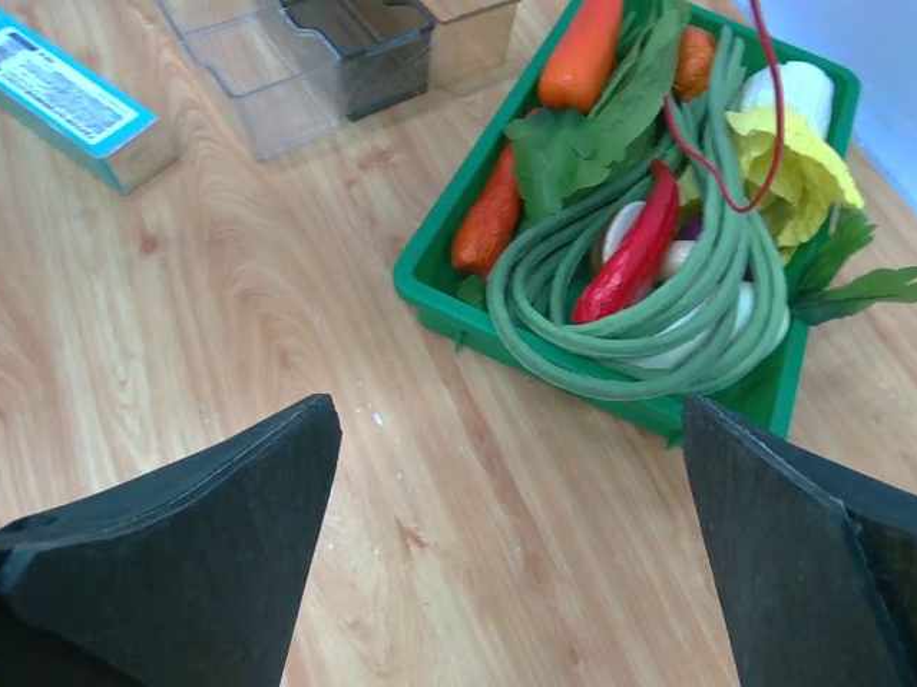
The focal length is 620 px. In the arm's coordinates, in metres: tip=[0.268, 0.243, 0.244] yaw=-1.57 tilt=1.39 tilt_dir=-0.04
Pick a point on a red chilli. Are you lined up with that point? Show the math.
Red chilli: at (628, 275)
Spot straight below the gripper: (431, 566)
Offset right in the picture ~ 0.102 m
Offset up in the picture ~ 0.157 m
Picture right, in the arm's axes = (cos(yaw), sin(yaw)) = (cos(-1.57), sin(-1.57)) = (0.001, -1.000)
Picture up, in the arm's axes = (-sin(yaw), cos(yaw)) = (1.000, 0.001)
Move = offset right * picture right + offset up * picture up = 0.102 * (0.001, -1.000) + 0.157 * (1.000, 0.001) = (0.157, -0.102) m
New position = tip + move = (0.268, 0.243) + (0.157, -0.102) = (0.425, 0.141) m
Length of the move = sqrt(0.157**2 + (-0.102)**2) = 0.187 m
Lined up (within 0.02 m)? 0.187 >= 0.02, so no
